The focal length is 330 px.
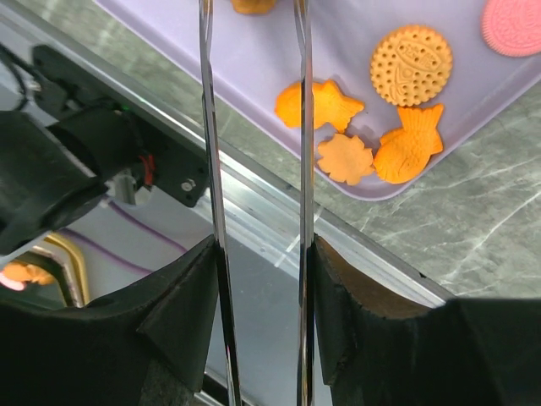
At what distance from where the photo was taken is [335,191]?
0.952 feet

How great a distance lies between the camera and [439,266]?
0.30 meters

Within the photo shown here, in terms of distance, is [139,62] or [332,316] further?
[139,62]

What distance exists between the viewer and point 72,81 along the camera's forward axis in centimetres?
30.5

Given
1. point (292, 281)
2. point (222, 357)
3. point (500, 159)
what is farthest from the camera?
point (222, 357)

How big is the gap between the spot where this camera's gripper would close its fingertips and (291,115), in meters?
0.12

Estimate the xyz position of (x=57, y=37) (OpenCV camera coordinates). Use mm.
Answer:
(-197, -146, 294)

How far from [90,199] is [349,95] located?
20.4 cm

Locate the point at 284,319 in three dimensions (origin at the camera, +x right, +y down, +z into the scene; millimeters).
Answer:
(9, 148, 415)

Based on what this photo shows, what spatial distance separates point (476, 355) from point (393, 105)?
0.22 metres

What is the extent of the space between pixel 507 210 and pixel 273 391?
45.2 cm

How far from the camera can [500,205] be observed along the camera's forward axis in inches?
9.73

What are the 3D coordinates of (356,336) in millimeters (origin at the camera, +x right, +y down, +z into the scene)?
(15, 25, 61)

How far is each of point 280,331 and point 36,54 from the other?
0.40 metres

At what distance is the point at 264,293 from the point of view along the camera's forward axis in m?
0.40

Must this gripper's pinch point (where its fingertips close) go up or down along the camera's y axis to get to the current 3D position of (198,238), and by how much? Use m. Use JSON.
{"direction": "down", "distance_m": 0.024}

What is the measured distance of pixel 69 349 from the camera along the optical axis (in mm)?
47

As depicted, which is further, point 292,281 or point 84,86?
point 292,281

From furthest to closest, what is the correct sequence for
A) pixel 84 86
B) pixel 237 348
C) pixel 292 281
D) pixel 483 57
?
pixel 237 348 → pixel 292 281 → pixel 84 86 → pixel 483 57

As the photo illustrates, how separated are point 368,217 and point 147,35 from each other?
0.771ft

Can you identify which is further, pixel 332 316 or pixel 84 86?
pixel 84 86

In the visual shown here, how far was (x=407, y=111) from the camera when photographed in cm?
22.0

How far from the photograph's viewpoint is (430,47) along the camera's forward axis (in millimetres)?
195

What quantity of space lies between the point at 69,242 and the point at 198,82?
350mm

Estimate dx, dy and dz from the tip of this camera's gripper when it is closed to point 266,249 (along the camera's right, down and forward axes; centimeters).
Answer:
(-0.6, 3.4, 20.9)

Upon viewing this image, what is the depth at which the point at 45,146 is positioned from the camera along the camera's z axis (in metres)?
0.22

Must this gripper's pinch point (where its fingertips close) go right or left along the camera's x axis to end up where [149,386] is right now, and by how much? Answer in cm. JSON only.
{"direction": "left", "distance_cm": 2.2}
